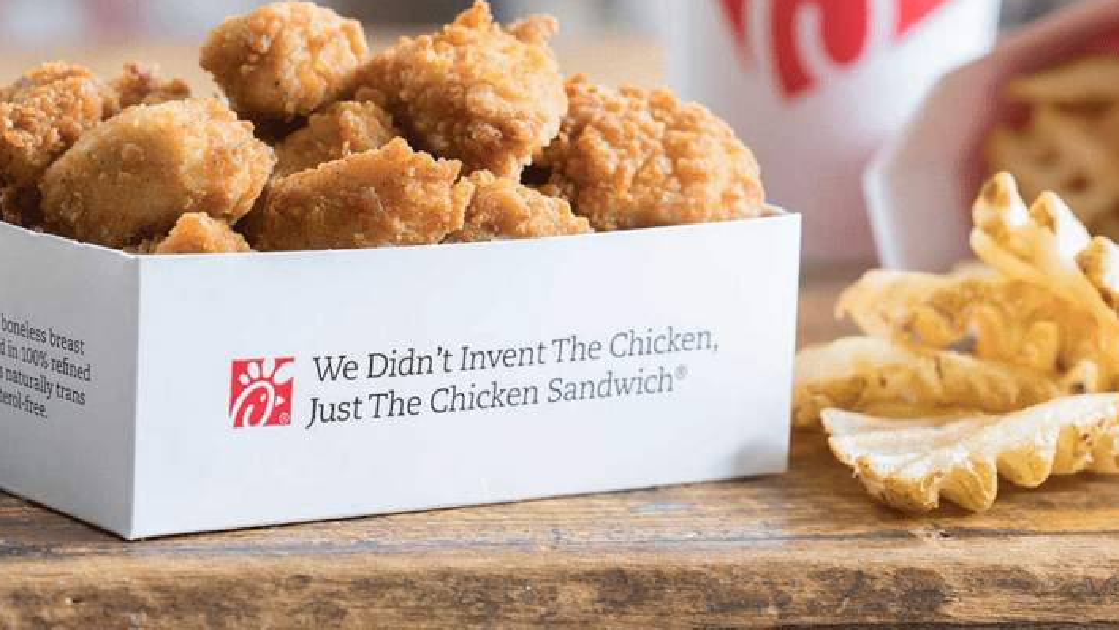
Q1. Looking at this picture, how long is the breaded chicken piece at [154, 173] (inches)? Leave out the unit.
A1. 1.5

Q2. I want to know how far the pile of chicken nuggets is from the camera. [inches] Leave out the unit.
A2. 17.2

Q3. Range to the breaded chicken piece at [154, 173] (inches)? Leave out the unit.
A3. 16.4

